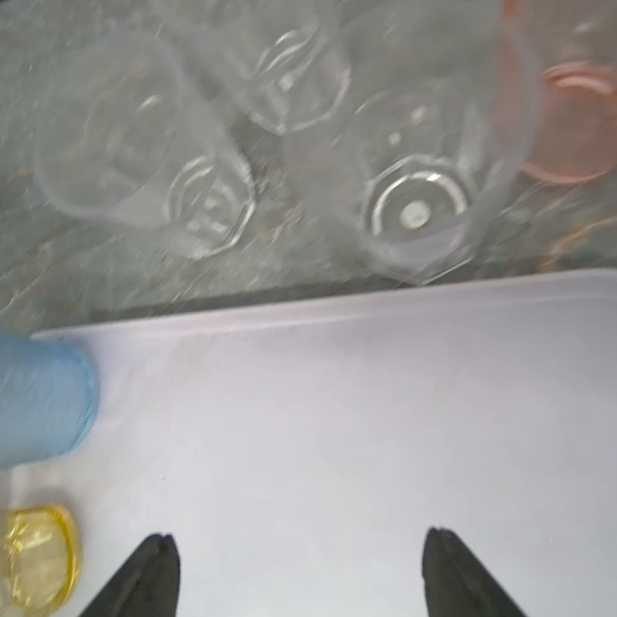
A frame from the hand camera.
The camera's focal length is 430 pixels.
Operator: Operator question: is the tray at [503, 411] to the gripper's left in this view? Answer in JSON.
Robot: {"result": false}
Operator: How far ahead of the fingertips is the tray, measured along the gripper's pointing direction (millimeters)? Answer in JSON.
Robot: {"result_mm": 92}
